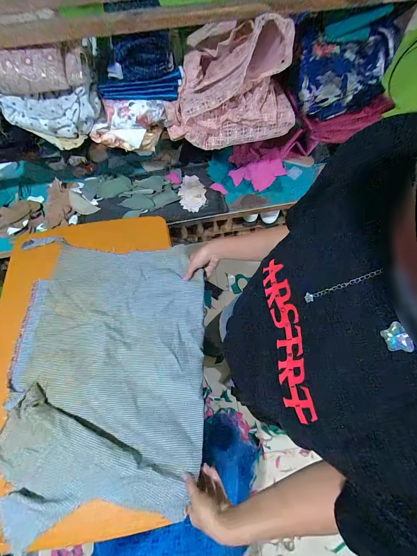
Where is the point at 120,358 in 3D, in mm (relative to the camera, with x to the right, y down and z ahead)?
(-217, 198, 595)

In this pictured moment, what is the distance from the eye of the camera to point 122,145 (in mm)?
650

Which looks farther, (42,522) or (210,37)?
(210,37)

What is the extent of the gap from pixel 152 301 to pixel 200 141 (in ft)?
1.429

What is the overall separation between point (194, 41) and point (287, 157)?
1.625 feet

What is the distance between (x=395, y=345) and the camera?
0.519 feet

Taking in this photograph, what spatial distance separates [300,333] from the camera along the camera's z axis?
0.232 m

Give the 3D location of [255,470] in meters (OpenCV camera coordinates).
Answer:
(0.209, 0.852, 1.070)

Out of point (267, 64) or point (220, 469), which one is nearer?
point (267, 64)

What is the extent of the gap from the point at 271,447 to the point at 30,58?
1.508 m

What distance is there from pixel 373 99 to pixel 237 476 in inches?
55.46

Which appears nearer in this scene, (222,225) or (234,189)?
(234,189)

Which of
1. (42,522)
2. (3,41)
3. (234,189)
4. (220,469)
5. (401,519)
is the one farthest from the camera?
(220,469)

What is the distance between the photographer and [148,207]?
0.859 meters

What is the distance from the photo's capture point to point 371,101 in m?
0.603

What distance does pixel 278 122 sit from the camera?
2.041ft

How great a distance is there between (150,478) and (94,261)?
1.711 ft

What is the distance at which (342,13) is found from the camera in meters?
0.508

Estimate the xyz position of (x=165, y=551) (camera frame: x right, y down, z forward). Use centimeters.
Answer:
(-10.4, 66.6, 58.8)

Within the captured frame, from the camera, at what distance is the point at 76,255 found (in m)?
0.684

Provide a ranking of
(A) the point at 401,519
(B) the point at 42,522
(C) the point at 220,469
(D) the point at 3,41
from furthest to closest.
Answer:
1. (C) the point at 220,469
2. (D) the point at 3,41
3. (B) the point at 42,522
4. (A) the point at 401,519

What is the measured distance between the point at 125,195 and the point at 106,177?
105mm

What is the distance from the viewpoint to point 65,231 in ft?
2.394
